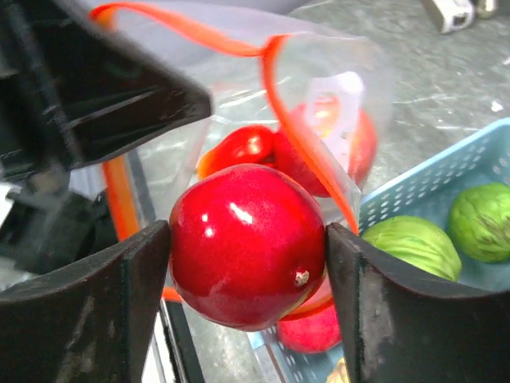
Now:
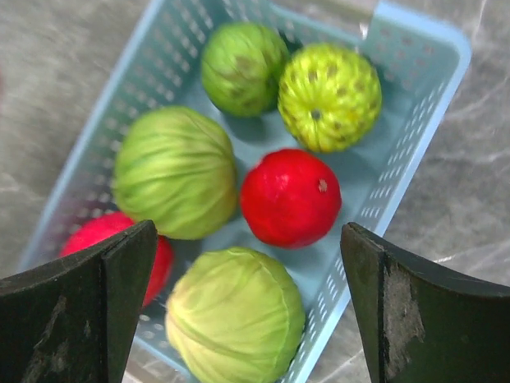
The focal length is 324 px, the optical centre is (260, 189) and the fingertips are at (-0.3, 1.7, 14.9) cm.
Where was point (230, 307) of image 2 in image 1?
out of view
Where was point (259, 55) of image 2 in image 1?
out of view
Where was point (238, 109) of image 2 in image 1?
[474, 250]
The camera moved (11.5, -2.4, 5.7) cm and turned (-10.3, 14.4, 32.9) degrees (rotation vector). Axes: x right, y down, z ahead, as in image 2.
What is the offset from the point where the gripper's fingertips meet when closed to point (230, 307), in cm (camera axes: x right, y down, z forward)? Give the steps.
In image 1: out of view, so can't triangulate
Depth ≈ 20.1 cm
Right of the camera = (x − centre x) × depth ÷ focal length = (230 − 260) × 20.1 ÷ 324 = -1.9 cm
Down from the camera = (y − centre y) × depth ÷ focal length = (307 − 189) × 20.1 ÷ 324 = 7.3 cm
From the fingertips = (right, down, depth) − fingertips = (-1.9, 7.3, 20.1) − (-0.3, 1.7, 14.9) = (-1.6, 5.6, 5.2) cm
Between the fingers? no
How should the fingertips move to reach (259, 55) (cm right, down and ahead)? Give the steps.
In image 1: out of view, so can't triangulate
Depth ≈ 22.6 cm
Right of the camera = (x − centre x) × depth ÷ focal length = (259 − 260) × 22.6 ÷ 324 = -0.1 cm
Down from the camera = (y − centre y) × depth ÷ focal length = (55 − 189) × 22.6 ÷ 324 = -9.3 cm
From the fingertips = (right, down, depth) − fingertips = (-0.1, -9.3, 22.6) − (-0.3, 1.7, 14.9) = (0.2, -11.0, 7.7) cm
Between the fingers? no
